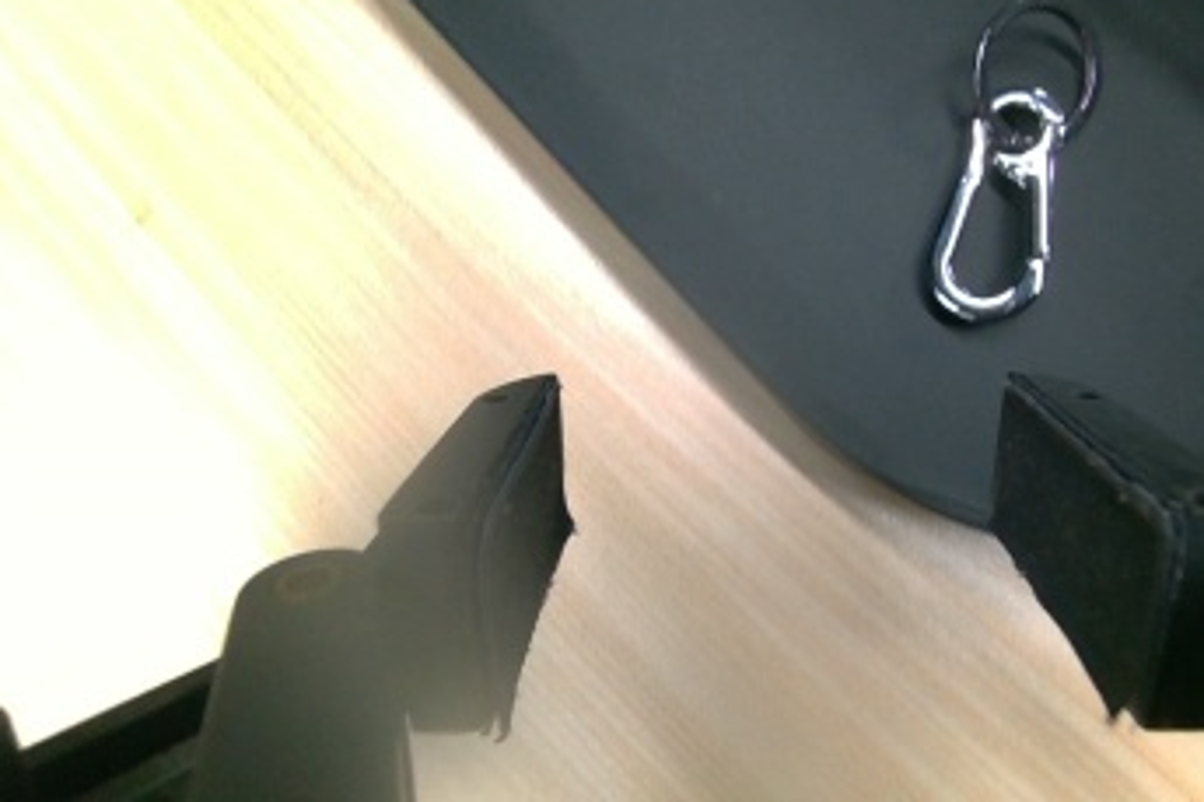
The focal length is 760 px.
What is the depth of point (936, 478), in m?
0.16
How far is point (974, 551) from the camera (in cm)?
15.8
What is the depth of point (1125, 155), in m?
0.16
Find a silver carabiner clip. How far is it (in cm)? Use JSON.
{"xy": [1027, 162], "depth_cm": 16.1}
